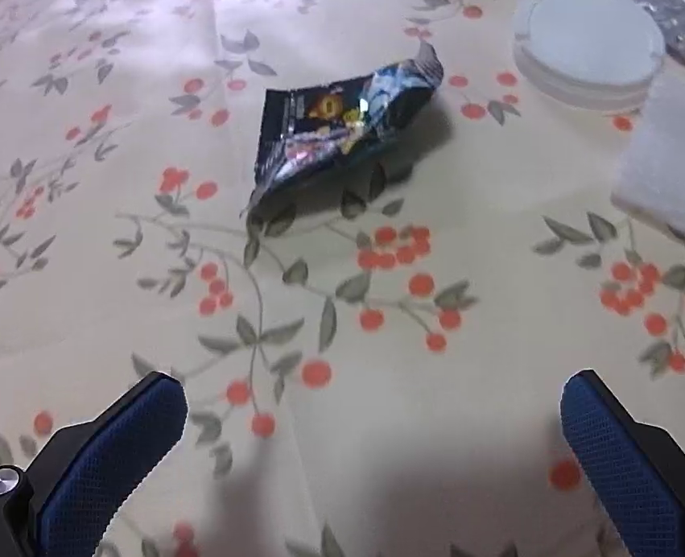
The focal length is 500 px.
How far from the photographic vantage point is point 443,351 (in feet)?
0.537

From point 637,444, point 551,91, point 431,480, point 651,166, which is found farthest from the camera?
point 551,91

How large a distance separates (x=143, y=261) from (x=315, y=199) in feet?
0.253

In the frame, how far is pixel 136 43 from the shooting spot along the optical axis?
285 mm

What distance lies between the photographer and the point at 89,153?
0.236 m

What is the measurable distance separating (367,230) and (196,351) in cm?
7.9

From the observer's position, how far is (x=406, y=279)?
17.9 centimetres

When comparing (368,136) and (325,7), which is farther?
(325,7)

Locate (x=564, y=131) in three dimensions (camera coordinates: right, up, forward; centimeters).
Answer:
(10.1, 6.6, 20.3)

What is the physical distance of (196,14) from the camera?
291mm

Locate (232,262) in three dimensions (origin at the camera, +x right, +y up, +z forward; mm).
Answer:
(-43, 6, 191)

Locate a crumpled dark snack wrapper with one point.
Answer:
[341,123]

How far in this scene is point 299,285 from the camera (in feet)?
0.599

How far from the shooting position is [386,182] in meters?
0.200

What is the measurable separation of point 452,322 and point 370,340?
0.029 meters

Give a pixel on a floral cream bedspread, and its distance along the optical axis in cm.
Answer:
[59, 171], 23.4 cm

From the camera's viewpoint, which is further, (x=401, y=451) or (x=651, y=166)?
(x=651, y=166)

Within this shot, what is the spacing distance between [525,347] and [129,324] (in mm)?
148

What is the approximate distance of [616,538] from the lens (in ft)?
0.406
